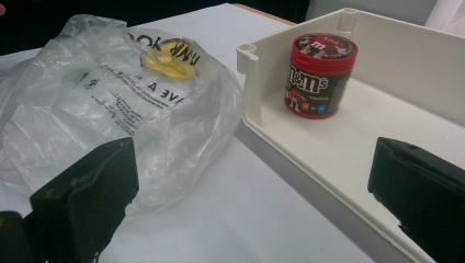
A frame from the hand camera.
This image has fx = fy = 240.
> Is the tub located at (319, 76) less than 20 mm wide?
no
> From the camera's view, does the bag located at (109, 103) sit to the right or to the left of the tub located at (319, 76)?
left
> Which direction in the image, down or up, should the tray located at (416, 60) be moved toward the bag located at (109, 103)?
down
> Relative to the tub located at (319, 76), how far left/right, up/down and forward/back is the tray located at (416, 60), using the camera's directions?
right 125 mm, up 27 mm, forward 38 mm
